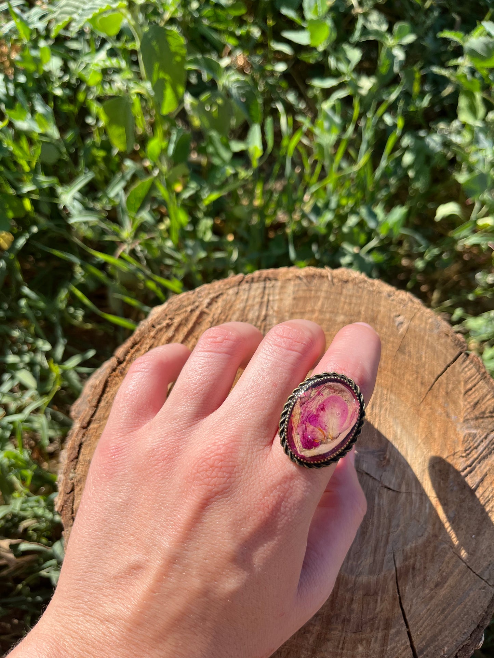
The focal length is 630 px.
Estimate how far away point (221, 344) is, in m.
0.184
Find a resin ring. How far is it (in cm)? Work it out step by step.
Location: (321, 420)
Edges: (296, 463), (346, 377)
Size in the image = √((346 − 296)² + (463 − 377)²) = 99 px
True size ≈ 2.7 cm
Depth = focal length × true size ÷ size in the image = 630 × 2.7 ÷ 99 = 17.2 cm
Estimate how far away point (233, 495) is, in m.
0.168
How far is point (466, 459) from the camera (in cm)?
19.8
